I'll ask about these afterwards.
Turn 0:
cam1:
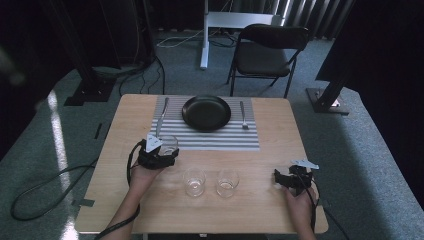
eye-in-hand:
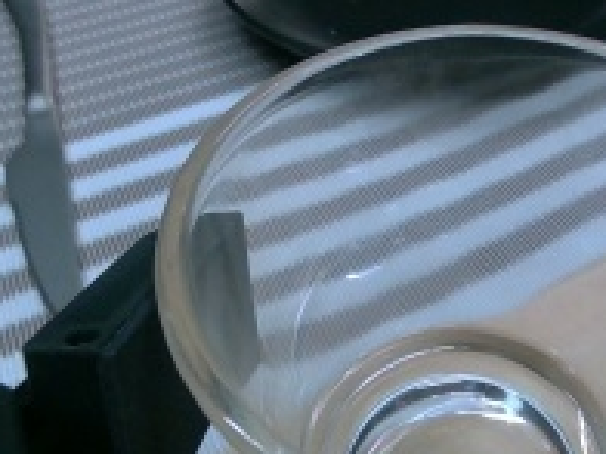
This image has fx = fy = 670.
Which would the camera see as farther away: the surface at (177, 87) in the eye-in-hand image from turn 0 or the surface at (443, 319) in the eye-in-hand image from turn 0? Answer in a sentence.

As for the surface at (177, 87) in the eye-in-hand image from turn 0 and the surface at (443, 319) in the eye-in-hand image from turn 0, the farther away is the surface at (177, 87) in the eye-in-hand image from turn 0.

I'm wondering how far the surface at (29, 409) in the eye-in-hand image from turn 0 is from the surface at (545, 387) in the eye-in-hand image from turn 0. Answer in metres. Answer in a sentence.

The segment joining the surface at (545, 387) in the eye-in-hand image from turn 0 and the surface at (29, 409) in the eye-in-hand image from turn 0 has a length of 0.105 m.

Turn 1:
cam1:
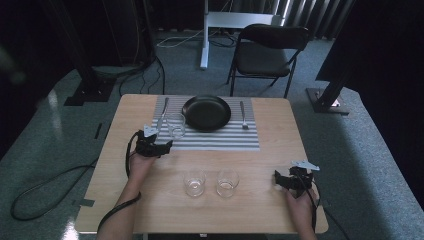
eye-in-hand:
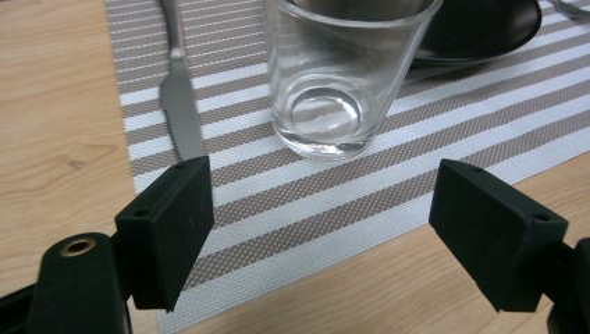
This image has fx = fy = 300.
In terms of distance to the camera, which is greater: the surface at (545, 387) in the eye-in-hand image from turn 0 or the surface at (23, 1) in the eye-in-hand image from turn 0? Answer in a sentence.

Comparing the surface at (545, 387) in the eye-in-hand image from turn 0 with the surface at (23, 1) in the eye-in-hand image from turn 0, the object at greater depth is the surface at (23, 1) in the eye-in-hand image from turn 0.

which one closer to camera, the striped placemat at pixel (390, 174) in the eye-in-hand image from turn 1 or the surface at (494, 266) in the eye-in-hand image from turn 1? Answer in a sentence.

Of the striped placemat at pixel (390, 174) in the eye-in-hand image from turn 1 and the surface at (494, 266) in the eye-in-hand image from turn 1, the one in front from the camera's view is the surface at (494, 266) in the eye-in-hand image from turn 1.

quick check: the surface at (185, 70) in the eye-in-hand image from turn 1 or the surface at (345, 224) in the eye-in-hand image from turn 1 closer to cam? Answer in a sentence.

In the depth comparison of the surface at (185, 70) in the eye-in-hand image from turn 1 and the surface at (345, 224) in the eye-in-hand image from turn 1, the closer one is the surface at (345, 224) in the eye-in-hand image from turn 1.

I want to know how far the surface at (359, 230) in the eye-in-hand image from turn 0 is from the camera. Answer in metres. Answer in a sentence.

The surface at (359, 230) in the eye-in-hand image from turn 0 appears at a camera distance of 0.126 m.

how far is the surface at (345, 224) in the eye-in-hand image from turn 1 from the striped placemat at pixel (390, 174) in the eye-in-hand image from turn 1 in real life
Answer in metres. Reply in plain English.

Straight-line distance, the striped placemat at pixel (390, 174) in the eye-in-hand image from turn 1 to the surface at (345, 224) in the eye-in-hand image from turn 1: 0.042 m.

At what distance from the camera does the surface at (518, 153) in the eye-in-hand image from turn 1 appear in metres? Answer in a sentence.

The z-distance from the camera to the surface at (518, 153) in the eye-in-hand image from turn 1 is 0.182 m.

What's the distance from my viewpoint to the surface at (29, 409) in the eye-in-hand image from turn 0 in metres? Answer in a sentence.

The surface at (29, 409) in the eye-in-hand image from turn 0 lies at roughly 0.073 m from the camera.

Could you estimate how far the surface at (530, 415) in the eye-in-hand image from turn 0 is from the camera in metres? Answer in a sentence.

From where the picture was taken, the surface at (530, 415) in the eye-in-hand image from turn 0 is about 0.141 m away.

